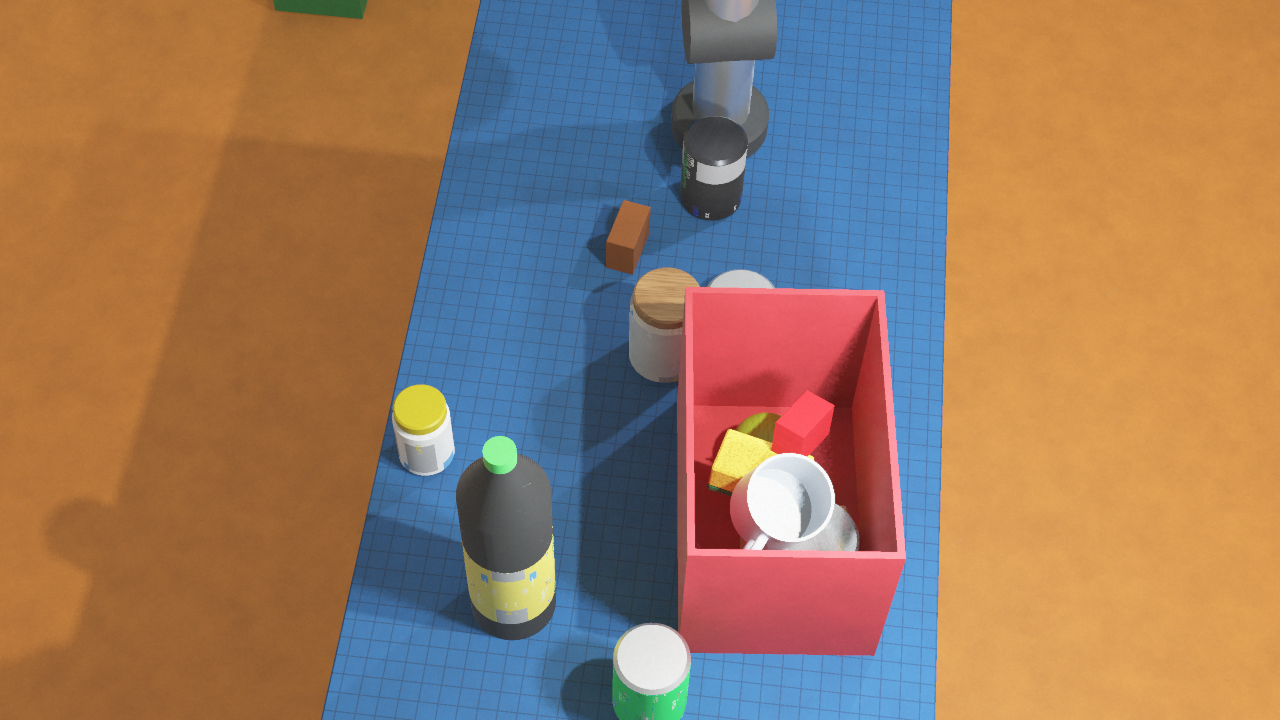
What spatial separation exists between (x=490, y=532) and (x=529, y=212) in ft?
1.950

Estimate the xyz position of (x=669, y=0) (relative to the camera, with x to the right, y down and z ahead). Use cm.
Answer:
(3.8, -46.5, 230.0)

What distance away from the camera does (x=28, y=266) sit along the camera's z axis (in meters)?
2.999

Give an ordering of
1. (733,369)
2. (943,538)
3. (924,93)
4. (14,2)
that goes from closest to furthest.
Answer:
(733,369)
(924,93)
(943,538)
(14,2)

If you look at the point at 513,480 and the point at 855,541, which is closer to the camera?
the point at 513,480

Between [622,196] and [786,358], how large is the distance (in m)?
0.356

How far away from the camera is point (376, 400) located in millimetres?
2870

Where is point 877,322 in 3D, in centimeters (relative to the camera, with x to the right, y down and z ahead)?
(23.8, -3.8, 178.1)

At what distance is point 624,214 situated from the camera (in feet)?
6.710

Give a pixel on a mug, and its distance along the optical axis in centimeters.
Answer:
(782, 502), 174.4 centimeters

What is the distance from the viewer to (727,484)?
1.772 meters

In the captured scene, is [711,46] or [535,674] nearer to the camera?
[535,674]

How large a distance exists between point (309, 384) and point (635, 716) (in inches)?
51.69

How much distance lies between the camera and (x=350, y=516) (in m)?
2.755

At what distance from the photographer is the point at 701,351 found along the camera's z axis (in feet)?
6.143

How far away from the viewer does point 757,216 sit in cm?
211.2

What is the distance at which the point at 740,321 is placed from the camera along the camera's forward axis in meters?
1.824

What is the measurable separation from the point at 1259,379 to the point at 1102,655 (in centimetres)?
59.1
